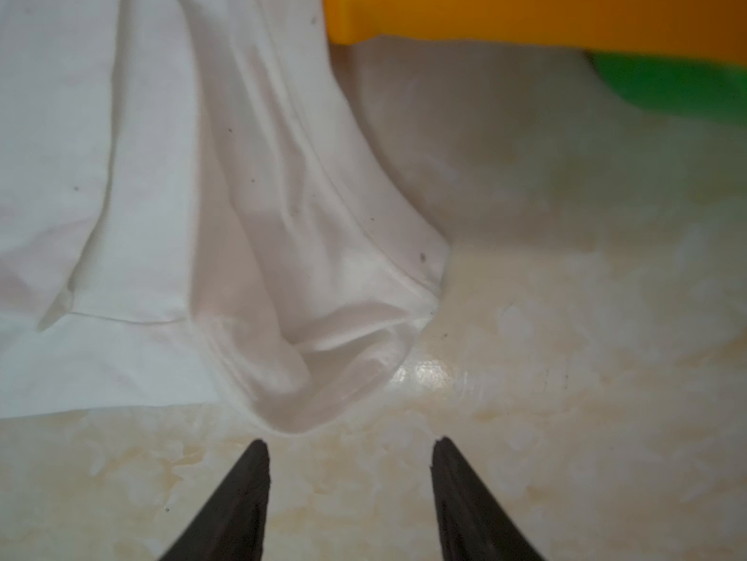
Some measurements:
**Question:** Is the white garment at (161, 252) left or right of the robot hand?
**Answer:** left

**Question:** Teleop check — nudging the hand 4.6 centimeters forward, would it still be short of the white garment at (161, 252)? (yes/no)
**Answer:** yes

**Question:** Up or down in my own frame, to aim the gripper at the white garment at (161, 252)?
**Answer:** up

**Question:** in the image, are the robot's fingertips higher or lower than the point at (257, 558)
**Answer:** higher

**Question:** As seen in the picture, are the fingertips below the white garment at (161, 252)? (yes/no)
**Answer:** yes

